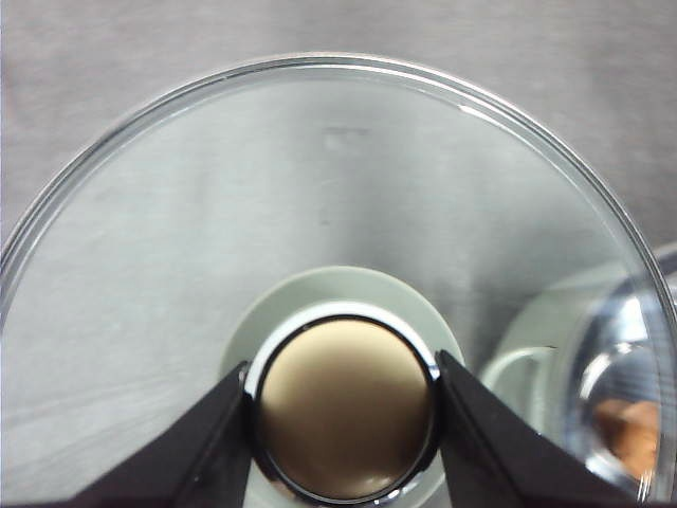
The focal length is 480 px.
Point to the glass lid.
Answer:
(318, 213)

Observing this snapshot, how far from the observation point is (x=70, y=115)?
0.44 meters

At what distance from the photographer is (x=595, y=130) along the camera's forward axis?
443mm

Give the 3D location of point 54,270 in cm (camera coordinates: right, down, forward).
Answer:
(-25.0, 1.4, 40.6)

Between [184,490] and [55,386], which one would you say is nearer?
[184,490]

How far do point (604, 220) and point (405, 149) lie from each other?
28.7 centimetres

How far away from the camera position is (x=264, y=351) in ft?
0.33

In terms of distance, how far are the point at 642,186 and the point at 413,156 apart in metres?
0.20

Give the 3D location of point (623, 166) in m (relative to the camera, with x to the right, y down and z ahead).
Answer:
(0.243, -0.078, 0.434)

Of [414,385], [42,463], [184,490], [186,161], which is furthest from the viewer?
[186,161]

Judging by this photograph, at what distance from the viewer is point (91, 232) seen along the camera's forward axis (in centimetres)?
41.5

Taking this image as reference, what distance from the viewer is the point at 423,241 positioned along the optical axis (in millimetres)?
419

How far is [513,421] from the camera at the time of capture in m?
0.08

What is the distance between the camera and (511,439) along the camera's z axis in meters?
0.08

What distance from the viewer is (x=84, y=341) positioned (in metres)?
0.39

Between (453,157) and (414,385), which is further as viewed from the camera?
(453,157)

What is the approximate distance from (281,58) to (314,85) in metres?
0.31

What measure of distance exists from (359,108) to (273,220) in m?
0.13
